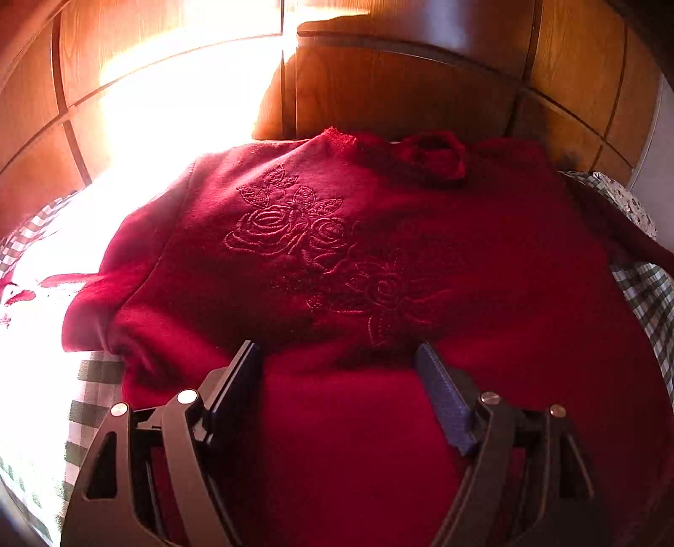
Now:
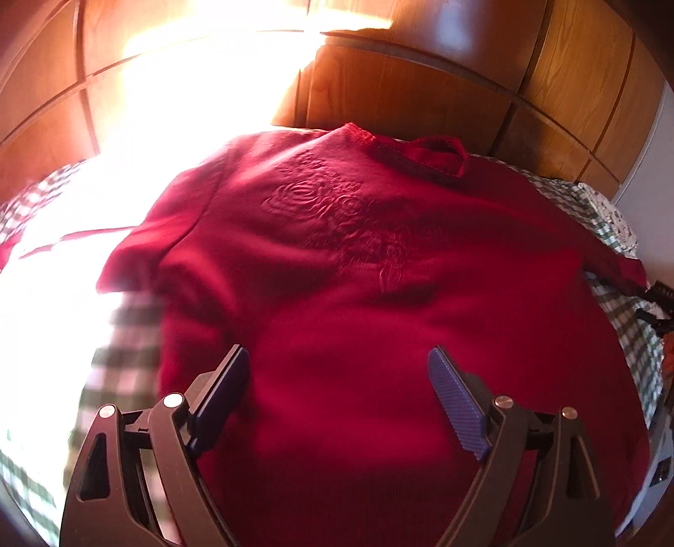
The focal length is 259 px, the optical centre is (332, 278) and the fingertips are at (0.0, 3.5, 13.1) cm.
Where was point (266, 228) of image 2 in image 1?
[228, 271]
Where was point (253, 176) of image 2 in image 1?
[214, 205]
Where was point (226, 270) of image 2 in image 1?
[184, 328]
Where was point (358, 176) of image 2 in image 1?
[339, 191]
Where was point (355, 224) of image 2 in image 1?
[336, 254]
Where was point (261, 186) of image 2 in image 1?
[223, 216]
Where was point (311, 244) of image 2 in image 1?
[281, 288]
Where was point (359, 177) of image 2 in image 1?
[340, 191]
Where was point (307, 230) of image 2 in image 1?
[276, 269]
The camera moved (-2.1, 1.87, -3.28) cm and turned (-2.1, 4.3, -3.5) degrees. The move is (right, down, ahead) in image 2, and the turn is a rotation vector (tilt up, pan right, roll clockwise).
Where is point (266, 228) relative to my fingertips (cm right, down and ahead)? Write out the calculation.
Same point in image 1: (228, 271)
Lens distortion: small
Corrected for the turn = (228, 271) rotated by (2.1, -4.3, 3.5) degrees = (205, 254)
Disparity in x = 205 - 266 = -61 px
Pixels from centre = 205 - 332 = -127 px
Depth = (focal length · move right - pixels from centre · move ahead) / disparity = (259 · (-2.1) - (-127) · (-3.28)) / (-61) = (-543.9 - 416.56) / (-61) = -960.46 / (-61) = 15.7 cm
Right of the camera ≈ -4.2 cm
Down from the camera ≈ -3.2 cm
Offset = (right, down, depth) - fingertips = (-4.2, -3.2, 15.7) - (0.0, 3.5, 13.1) = (-4.2, -6.7, 2.6) cm
Would closing now pinch that exact spot? no
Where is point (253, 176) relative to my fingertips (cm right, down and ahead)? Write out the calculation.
Same point in image 1: (214, 205)
Lens distortion: large, but it mostly cancels out here
Corrected for the turn = (214, 205) rotated by (2.1, -4.3, 3.5) degrees = (193, 184)
Disparity in x = 193 - 253 = -60 px
Pixels from centre = 193 - 332 = -139 px
Depth = (focal length · move right - pixels from centre · move ahead) / disparity = (259 · (-2.1) - (-139) · (-3.28)) / (-60) = (-543.9 - 455.92) / (-60) = -999.82 / (-60) = 16.7 cm
Right of the camera ≈ -5.6 cm
Down from the camera ≈ -7.2 cm
Offset = (right, down, depth) - fingertips = (-5.6, -7.2, 16.7) - (0.0, 3.5, 13.1) = (-5.6, -10.7, 3.6) cm
Would closing now pinch that exact spot? no
